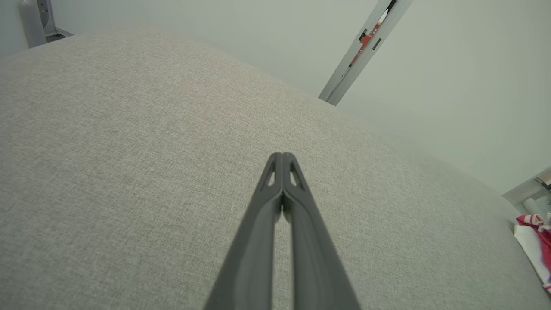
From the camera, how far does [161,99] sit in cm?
23.9

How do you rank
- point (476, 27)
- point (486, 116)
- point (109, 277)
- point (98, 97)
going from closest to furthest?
point (109, 277) < point (98, 97) < point (476, 27) < point (486, 116)

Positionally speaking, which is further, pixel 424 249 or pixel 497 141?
pixel 497 141

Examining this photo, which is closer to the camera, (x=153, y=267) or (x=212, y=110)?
(x=153, y=267)

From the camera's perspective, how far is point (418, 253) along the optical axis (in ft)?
0.757

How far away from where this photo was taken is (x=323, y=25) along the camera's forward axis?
619 mm

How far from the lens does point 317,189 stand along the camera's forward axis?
0.236 meters

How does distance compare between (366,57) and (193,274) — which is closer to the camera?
(193,274)

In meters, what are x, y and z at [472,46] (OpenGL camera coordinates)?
(0.590, 0.300, -0.600)

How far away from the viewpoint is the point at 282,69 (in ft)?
2.345

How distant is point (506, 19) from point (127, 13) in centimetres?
113.6

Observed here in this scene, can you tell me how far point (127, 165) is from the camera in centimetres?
17.2

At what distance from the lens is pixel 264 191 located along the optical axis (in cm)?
7.6

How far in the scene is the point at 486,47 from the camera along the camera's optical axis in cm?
59.5

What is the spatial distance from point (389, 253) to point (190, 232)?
197mm

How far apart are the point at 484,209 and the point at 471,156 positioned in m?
0.595

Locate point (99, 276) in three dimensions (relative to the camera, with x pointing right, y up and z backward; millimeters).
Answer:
(-107, -79, -122)

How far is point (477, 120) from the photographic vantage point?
73.6 centimetres

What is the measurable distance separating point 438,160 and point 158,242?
1.913 ft

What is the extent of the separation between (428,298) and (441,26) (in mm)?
706

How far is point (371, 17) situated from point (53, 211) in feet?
2.464

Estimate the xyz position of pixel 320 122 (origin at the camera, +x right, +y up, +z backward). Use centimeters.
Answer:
(7.5, 4.0, -34.7)

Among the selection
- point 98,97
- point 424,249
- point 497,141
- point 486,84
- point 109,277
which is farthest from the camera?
point 497,141
